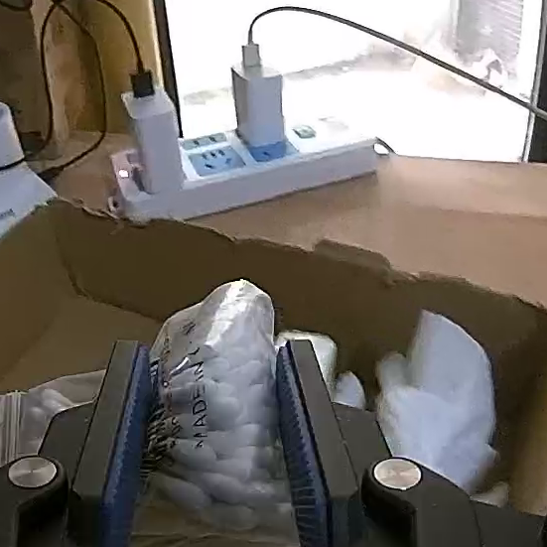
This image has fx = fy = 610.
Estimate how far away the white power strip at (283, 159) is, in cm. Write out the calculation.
True size ≈ 18.8 cm
Opposite edges: (117, 191), (374, 142)
Size in pixels = √((374 - 117)² + (191 - 142)²) = 262 px
Depth = focal length · true size / size in pixels = 610 · 18.8 / 262 = 43.8 cm
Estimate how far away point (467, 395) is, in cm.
19.3
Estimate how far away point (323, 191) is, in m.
0.44
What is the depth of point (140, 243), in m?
0.31
